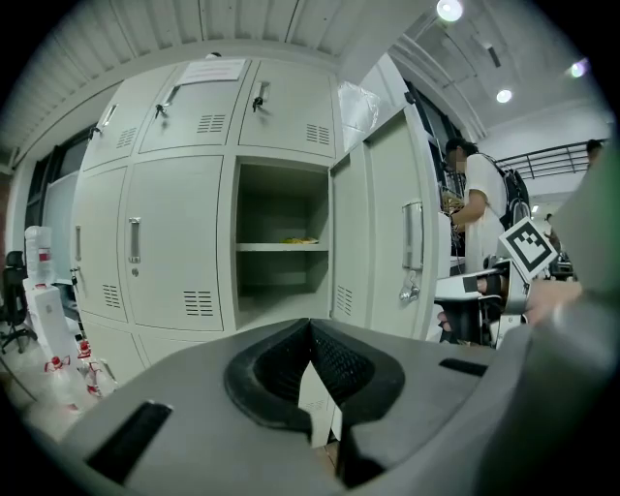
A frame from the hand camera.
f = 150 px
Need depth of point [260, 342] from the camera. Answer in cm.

roughly 7.1 centimeters

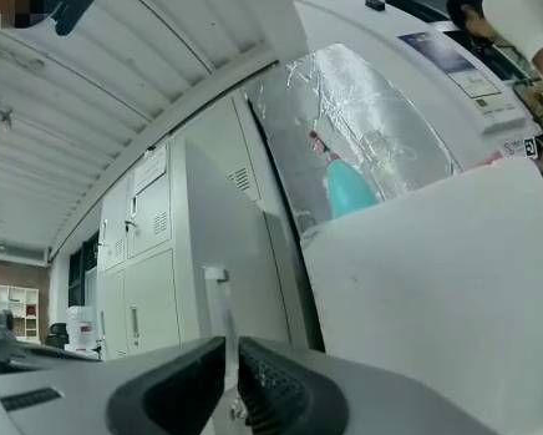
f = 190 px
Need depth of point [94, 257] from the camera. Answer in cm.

roughly 211.0 centimeters

